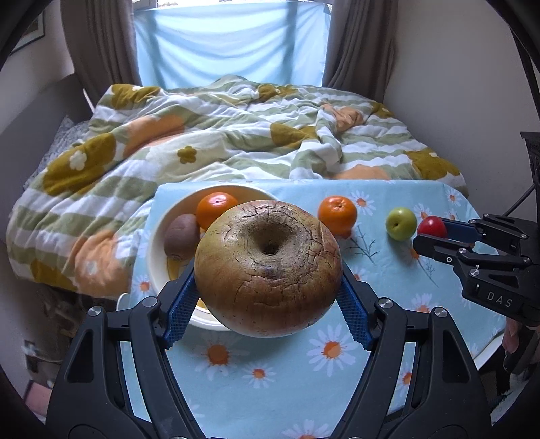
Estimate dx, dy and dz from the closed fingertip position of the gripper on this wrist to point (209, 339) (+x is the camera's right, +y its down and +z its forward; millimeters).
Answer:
(-69, 120, 70)

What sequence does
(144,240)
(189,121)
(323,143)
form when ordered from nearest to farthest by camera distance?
(144,240) → (323,143) → (189,121)

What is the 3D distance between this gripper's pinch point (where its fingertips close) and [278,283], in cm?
5.9

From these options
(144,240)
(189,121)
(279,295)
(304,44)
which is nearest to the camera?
(279,295)

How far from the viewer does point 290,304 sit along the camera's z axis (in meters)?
0.07

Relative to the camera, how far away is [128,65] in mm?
843

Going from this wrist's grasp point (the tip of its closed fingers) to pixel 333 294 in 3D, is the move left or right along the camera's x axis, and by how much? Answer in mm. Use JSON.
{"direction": "right", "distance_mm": 28}

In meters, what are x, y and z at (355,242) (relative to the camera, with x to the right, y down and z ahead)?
(0.131, 0.054, 0.290)

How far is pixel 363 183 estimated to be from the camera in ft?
1.21

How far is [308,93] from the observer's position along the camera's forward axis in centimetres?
101.8

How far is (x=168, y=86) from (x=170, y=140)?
2.970 ft

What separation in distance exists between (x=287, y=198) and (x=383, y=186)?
203 millimetres

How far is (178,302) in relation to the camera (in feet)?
0.23

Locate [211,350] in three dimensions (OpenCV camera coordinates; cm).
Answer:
(-6.6, 16.6, 19.1)

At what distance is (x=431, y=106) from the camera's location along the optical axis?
785 millimetres

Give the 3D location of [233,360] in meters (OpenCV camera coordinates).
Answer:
(-0.040, 0.175, 0.186)

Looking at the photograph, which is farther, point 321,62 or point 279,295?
point 321,62

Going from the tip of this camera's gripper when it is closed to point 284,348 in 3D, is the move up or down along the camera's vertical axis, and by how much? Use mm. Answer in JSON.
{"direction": "down", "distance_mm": 128}

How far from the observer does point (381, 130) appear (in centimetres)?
84.8

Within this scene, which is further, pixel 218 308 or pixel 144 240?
pixel 144 240

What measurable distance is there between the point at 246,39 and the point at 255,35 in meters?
0.07

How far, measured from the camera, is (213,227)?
93mm

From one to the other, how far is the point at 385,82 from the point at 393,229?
4.532 ft

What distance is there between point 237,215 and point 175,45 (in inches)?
59.14

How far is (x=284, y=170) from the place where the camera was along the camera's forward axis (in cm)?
63.3

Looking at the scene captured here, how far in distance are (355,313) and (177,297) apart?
7.3cm

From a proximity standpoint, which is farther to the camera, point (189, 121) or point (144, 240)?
point (189, 121)
